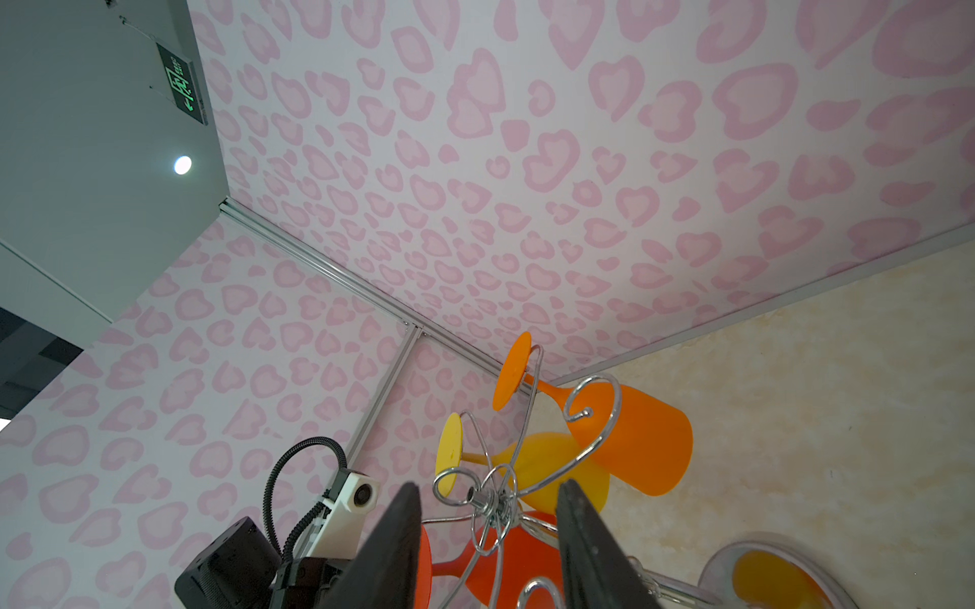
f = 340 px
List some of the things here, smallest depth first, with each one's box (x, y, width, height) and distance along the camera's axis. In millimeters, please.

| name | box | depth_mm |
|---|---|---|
| orange plastic wine glass | [493, 332, 200, 164] | 295 |
| green exit sign | [157, 43, 49, 82] | 1621 |

